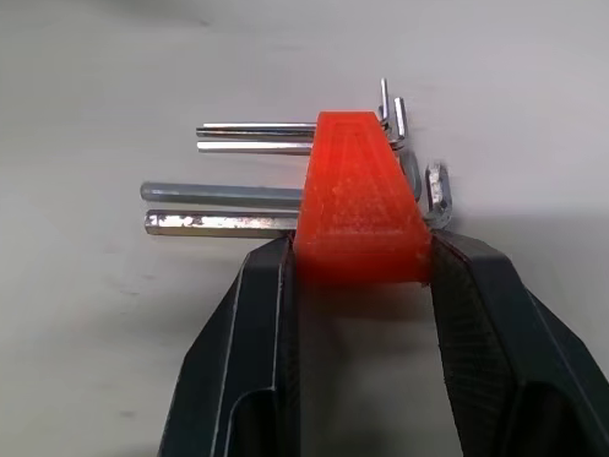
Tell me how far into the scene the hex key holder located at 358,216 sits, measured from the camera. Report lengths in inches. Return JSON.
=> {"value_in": 3.6}
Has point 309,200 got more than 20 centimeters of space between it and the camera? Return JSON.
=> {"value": false}
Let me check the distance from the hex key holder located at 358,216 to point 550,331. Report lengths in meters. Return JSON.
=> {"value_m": 0.039}
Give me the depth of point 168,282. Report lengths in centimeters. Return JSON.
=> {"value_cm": 10.4}
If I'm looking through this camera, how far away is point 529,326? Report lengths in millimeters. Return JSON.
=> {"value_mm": 64}
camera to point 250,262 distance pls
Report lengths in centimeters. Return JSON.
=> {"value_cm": 8.3}
